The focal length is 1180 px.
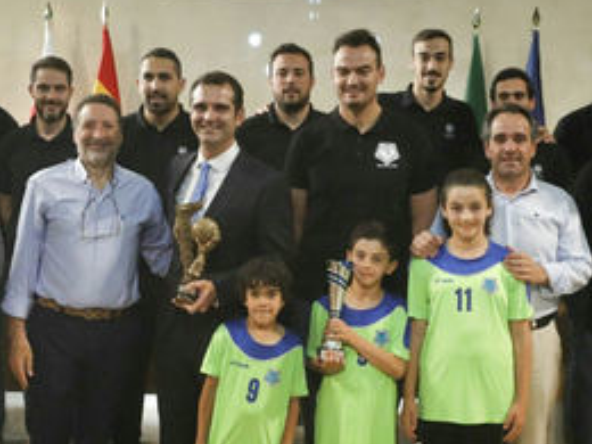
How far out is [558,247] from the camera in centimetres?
389

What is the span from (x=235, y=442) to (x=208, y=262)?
1.95ft

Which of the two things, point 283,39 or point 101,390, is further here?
point 283,39

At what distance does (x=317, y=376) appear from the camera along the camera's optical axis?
12.7 feet

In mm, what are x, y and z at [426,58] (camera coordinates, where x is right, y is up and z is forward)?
(507, 634, 4584)

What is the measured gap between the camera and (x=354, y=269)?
3.76 m

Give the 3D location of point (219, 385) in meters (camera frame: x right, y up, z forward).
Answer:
(-0.24, -0.52, 3.75)

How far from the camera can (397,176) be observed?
3.94m

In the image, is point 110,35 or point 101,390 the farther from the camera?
point 110,35

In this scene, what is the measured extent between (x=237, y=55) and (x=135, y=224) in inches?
114

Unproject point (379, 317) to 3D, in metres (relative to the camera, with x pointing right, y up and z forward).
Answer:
(0.26, -0.30, 3.75)

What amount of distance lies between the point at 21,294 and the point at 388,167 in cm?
129

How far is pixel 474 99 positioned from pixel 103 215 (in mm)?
3104

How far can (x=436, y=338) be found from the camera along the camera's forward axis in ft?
12.2

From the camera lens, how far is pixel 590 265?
386cm

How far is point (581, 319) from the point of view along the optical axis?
13.6 ft

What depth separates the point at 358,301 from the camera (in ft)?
12.4

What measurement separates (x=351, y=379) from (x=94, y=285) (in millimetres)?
905

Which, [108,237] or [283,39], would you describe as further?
[283,39]

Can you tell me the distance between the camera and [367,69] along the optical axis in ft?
12.8

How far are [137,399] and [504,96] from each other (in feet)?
6.06
